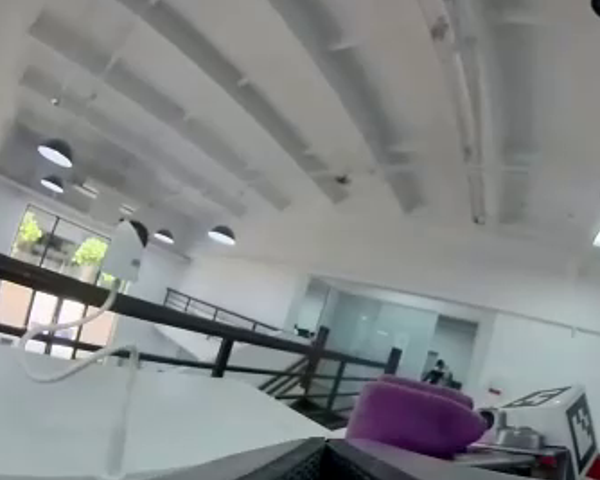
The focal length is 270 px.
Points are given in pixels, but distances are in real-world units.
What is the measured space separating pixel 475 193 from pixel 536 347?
220.0 cm

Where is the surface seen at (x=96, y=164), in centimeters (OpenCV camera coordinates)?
(-503.9, -208.3, 613.5)

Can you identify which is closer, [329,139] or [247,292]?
[329,139]

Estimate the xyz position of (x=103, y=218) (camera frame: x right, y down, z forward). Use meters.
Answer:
(-4.797, -0.717, 6.094)

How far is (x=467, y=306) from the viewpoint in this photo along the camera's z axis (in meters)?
3.480

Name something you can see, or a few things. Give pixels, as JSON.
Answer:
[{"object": "purple cloth", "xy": [417, 410]}, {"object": "white table", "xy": [61, 421]}]

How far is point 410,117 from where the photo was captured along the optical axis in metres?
3.064

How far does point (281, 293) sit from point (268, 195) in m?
2.208

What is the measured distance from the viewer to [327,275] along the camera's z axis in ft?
17.275

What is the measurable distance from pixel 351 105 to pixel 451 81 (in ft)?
4.008

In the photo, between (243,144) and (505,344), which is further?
(243,144)

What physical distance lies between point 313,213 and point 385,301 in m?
2.605

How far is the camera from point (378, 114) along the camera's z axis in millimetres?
3255

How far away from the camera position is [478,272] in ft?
11.715

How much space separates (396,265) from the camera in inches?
177.11

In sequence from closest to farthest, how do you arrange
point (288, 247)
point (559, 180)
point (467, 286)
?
1. point (559, 180)
2. point (467, 286)
3. point (288, 247)

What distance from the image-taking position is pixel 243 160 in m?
5.559

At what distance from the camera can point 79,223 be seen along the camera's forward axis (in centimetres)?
649.0
